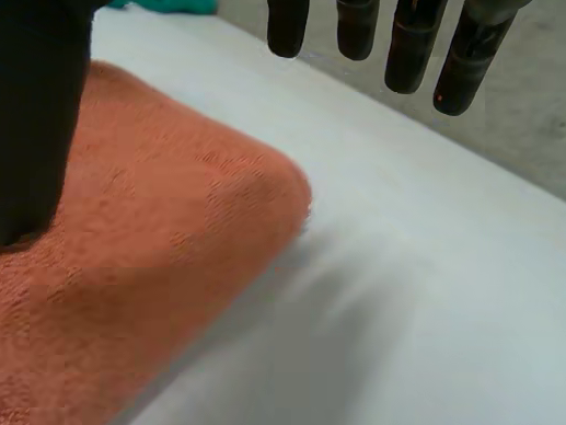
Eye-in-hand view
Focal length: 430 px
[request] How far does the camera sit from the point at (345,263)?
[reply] It's about 10.9 in away.
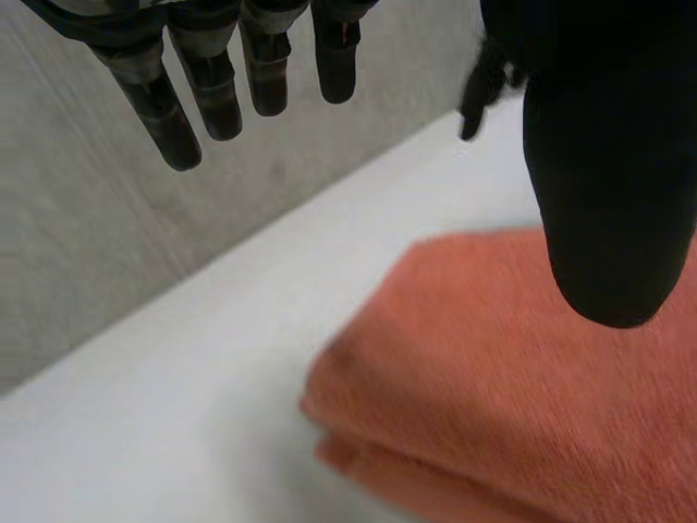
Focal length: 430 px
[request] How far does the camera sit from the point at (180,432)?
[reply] It's about 12.5 in away.
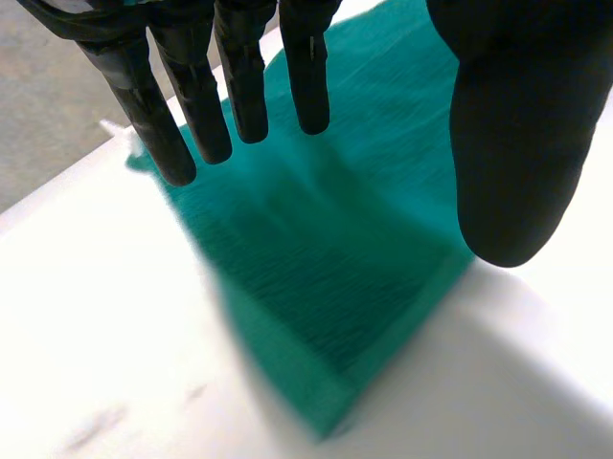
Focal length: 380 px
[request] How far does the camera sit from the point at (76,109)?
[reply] It's about 23.0 in away.
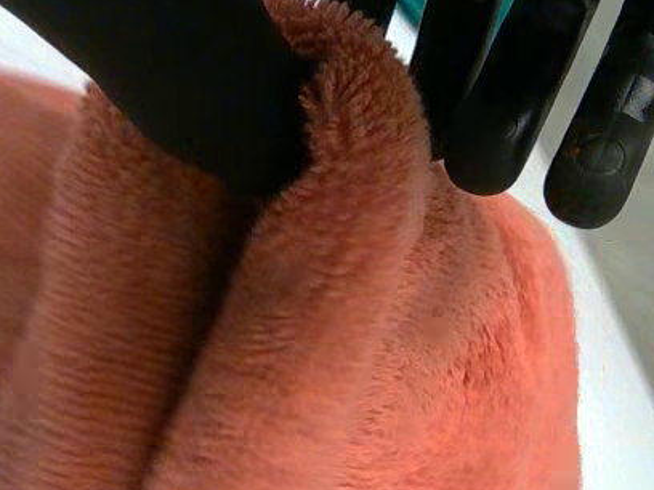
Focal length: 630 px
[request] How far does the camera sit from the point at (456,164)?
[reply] It's about 5.1 in away.
